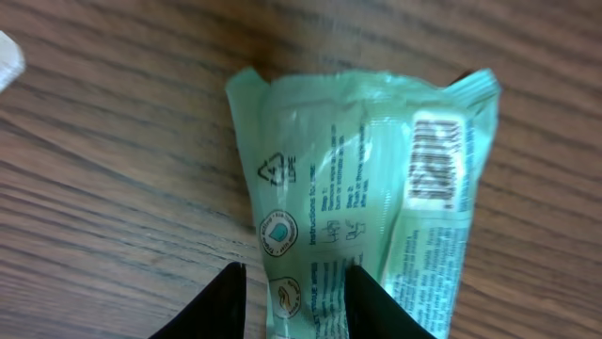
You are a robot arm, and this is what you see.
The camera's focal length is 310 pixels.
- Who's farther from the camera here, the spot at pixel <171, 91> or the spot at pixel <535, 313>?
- the spot at pixel <535, 313>
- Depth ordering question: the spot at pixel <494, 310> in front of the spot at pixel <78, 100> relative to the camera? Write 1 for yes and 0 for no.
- 0
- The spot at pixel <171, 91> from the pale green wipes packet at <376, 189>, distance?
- 2.7 inches
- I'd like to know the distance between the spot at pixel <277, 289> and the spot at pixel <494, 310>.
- 4.3 inches
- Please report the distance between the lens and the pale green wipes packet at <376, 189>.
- 3.7 inches
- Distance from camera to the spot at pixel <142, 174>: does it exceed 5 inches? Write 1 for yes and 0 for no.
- 0
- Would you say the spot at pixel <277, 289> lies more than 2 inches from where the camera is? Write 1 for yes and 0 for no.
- 1
